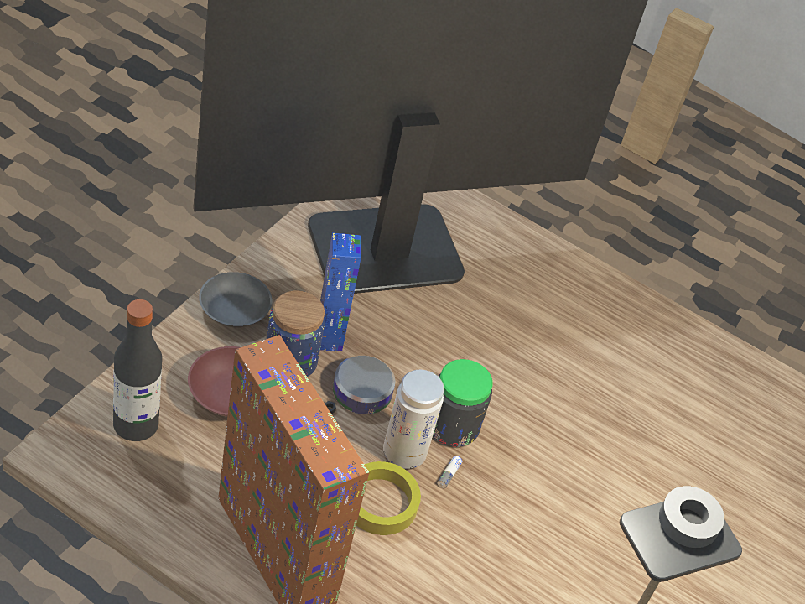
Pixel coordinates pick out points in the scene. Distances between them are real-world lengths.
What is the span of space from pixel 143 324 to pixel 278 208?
1.749 m

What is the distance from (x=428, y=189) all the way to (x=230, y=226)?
1357 mm

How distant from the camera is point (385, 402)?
6.254ft

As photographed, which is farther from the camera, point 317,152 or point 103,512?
point 317,152

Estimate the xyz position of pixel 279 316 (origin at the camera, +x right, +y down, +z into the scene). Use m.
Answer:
(-0.166, 0.020, 1.855)

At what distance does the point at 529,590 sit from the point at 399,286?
0.533 metres

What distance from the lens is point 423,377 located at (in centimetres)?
178.0

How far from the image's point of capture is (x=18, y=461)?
5.800 feet

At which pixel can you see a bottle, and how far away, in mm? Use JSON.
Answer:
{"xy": [137, 377], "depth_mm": 1721}

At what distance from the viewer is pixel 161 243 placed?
3256 mm

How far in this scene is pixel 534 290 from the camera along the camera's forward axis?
83.87 inches

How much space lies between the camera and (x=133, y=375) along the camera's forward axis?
5.636 feet

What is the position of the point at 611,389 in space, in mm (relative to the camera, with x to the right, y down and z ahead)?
(308, 129, 2018)

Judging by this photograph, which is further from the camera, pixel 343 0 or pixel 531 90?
pixel 531 90

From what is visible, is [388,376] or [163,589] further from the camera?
[163,589]

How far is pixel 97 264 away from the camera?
317.8cm

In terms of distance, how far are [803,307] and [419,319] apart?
1.730m

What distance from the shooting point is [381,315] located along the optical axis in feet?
6.704
